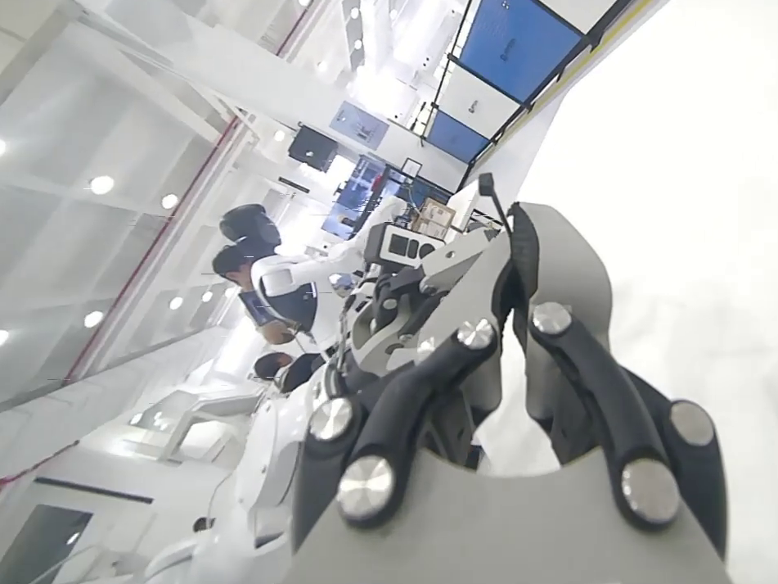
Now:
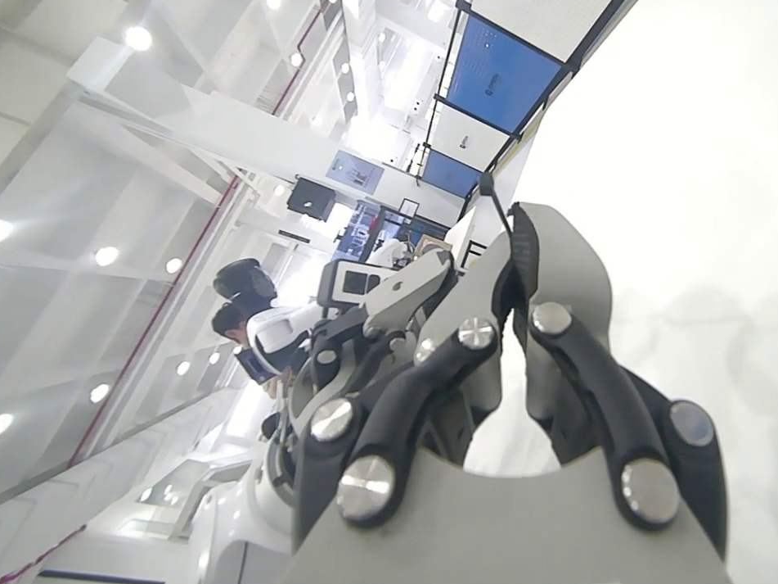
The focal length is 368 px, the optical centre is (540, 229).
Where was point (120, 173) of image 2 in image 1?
[118, 100]
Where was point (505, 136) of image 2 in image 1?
[516, 105]
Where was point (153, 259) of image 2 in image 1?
[149, 192]
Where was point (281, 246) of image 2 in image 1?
[279, 193]
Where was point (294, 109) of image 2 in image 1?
[299, 52]
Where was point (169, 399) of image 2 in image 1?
[162, 331]
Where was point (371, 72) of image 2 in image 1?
[381, 20]
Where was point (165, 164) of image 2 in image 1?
[164, 96]
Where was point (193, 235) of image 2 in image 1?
[190, 173]
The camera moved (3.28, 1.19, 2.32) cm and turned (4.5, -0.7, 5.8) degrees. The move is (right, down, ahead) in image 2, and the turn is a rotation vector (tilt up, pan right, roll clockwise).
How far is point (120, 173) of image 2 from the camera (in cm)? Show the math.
In image 1: (118, 100)
Lens distortion: small
Corrected for the turn = (118, 100) rotated by (-4.5, 0.7, -5.8) degrees = (127, 174)
Disparity in x = 127 − 120 = 7 px, too small to triangulate
Estimated depth ≈ 319.6 cm
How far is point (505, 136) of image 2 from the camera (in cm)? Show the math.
In image 1: (516, 105)
Lens distortion: small
Corrected for the turn = (516, 105) rotated by (-4.5, 0.7, -5.8) degrees = (510, 139)
Disparity in x = 510 − 505 = 5 px, too small to triangulate
Estimated depth ≈ 312.3 cm
